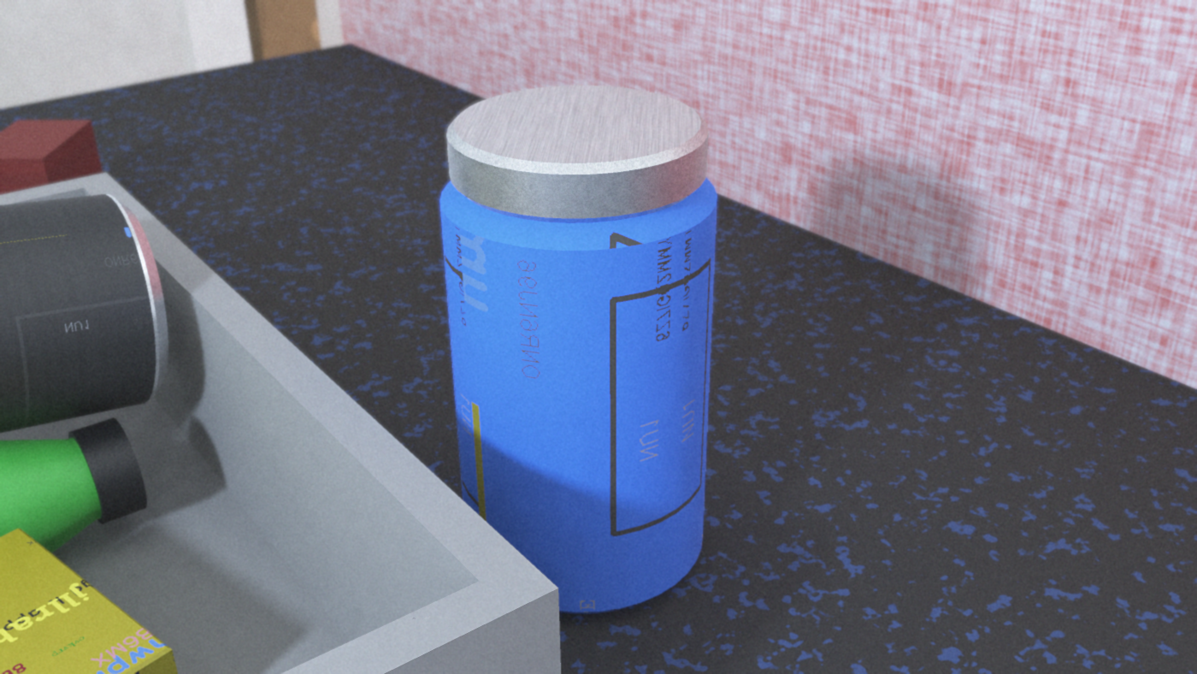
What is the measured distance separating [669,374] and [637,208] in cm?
4.8

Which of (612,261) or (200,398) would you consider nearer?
(612,261)

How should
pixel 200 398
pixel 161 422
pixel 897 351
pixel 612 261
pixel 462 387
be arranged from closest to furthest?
pixel 612 261
pixel 462 387
pixel 200 398
pixel 161 422
pixel 897 351

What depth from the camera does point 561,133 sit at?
0.294 m

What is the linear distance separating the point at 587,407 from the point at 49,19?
2.586 metres

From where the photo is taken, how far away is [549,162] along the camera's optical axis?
275 millimetres

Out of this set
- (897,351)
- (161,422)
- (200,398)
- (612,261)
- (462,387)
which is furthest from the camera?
(897,351)

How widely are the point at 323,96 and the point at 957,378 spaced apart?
0.495 metres

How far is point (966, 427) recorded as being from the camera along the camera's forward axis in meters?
0.426

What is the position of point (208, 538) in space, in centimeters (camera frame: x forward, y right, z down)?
(36.8, -12.2, 6.3)

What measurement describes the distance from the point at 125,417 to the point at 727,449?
21.9 centimetres

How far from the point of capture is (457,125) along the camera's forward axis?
0.300 metres

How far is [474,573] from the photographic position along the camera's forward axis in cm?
24.2

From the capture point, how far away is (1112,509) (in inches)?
15.07

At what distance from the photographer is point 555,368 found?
0.970ft

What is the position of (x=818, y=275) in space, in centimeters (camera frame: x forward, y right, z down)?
(53.8, 10.0, -2.8)

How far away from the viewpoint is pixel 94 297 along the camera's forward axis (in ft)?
1.093

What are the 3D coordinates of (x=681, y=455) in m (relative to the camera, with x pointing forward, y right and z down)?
(0.323, 0.023, 0.032)

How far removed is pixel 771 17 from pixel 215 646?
15.06 inches

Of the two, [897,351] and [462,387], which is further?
[897,351]

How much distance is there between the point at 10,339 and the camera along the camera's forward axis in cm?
32.1

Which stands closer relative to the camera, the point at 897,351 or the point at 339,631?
the point at 339,631

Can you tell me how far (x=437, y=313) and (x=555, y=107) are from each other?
21.1cm
